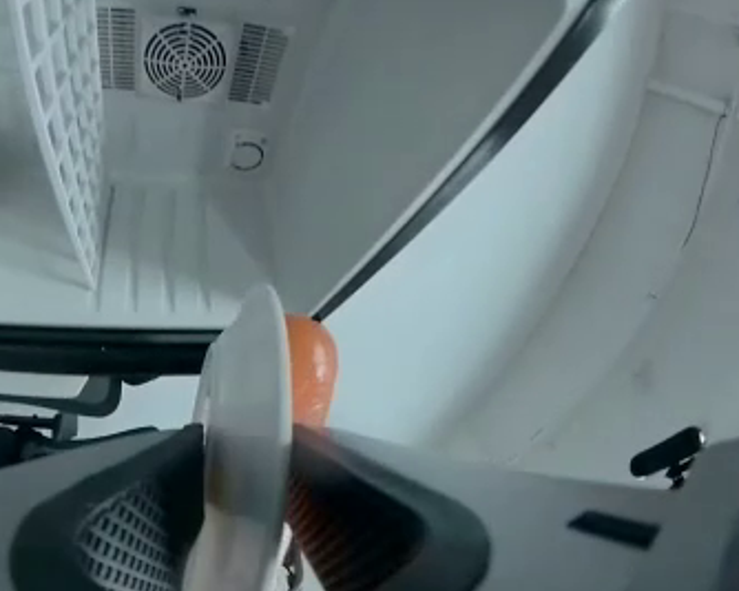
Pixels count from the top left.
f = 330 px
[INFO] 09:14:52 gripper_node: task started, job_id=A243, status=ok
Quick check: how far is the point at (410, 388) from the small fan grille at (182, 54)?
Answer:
169.2 cm
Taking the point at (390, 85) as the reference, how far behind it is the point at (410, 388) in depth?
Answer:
151.3 cm
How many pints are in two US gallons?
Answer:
16 US pints
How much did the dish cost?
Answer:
I can't tell the dish's price from the photo.
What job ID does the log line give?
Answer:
The job ID is A243.
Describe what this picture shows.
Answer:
A gripper holds a white dish and a smooth orange object in front of a pale, open cabinet-like space with a round fan grille on its back wall.
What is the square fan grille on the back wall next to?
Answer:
The fan grille is round, not square, and it sits between two slotted vents.
